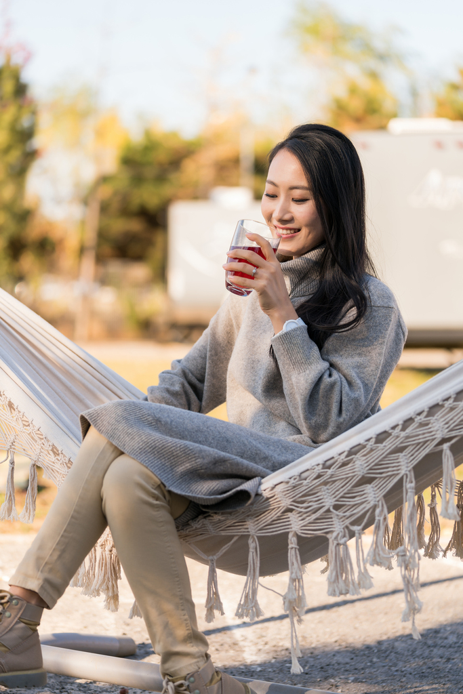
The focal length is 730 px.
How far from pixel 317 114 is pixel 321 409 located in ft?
56.2

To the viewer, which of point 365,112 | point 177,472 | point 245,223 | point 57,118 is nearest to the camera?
point 177,472

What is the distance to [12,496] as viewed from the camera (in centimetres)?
171

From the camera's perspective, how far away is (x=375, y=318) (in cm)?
157

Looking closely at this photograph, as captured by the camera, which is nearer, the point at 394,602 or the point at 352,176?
the point at 352,176

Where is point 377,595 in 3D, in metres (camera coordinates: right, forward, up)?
(0.50, 2.52, -0.86)

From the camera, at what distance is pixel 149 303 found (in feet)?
50.0

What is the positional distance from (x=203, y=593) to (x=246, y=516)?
1285 mm

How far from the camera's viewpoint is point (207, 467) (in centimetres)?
133

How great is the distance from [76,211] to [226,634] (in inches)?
616

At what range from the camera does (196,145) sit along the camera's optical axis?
22.7m

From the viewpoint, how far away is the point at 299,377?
1.47m

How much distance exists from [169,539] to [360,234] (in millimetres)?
852

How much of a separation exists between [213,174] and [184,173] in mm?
1070

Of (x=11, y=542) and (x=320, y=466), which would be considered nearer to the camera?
(x=320, y=466)

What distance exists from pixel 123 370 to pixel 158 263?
13.3 metres

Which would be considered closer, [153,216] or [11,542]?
[11,542]

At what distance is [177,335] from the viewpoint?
13352 mm

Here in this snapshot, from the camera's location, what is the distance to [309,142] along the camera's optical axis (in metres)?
1.72

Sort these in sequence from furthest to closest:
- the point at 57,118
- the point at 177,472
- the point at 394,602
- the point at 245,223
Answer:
the point at 57,118
the point at 394,602
the point at 245,223
the point at 177,472

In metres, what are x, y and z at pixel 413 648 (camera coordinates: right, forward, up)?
(0.52, 2.07, -0.85)

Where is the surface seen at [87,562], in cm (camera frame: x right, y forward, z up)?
(-31, 155, -46)

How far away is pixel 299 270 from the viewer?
68.6 inches
